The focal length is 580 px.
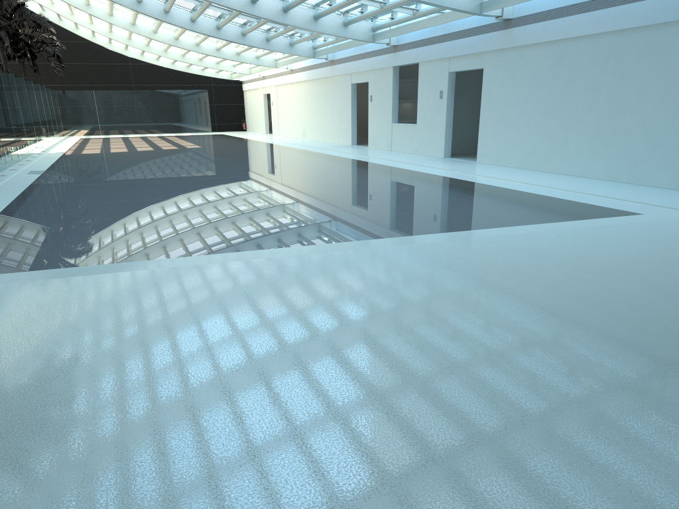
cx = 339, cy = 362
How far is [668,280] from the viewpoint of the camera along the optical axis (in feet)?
16.0

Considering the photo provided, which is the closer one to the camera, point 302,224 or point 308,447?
point 308,447

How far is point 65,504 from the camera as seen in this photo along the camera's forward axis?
7.27 ft

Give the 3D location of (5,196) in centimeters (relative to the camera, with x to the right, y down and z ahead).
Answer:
(-623, -309, 1078)

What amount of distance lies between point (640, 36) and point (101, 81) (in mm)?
36012

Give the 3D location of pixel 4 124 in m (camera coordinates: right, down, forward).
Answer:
(-9.59, -6.82, 16.57)

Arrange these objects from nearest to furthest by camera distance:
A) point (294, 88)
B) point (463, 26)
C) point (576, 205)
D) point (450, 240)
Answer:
point (450, 240), point (576, 205), point (463, 26), point (294, 88)

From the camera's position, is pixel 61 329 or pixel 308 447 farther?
pixel 61 329

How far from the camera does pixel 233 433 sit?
2685 millimetres

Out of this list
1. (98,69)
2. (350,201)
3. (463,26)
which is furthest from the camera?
(98,69)

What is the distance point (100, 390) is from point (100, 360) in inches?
17.3

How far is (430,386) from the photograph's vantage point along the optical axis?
3.11 metres

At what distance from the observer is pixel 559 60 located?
1208cm

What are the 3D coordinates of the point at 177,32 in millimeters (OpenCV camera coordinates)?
(-7498, -15265, 26737)

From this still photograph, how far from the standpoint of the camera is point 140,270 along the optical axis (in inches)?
219

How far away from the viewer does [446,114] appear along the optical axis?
16486 mm

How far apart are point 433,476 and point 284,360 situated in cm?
140

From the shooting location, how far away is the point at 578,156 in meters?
12.0

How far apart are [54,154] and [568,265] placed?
71.8 ft

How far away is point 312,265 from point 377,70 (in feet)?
56.9

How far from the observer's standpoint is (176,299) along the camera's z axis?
4611 mm

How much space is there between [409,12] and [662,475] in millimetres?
16406

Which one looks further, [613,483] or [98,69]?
[98,69]
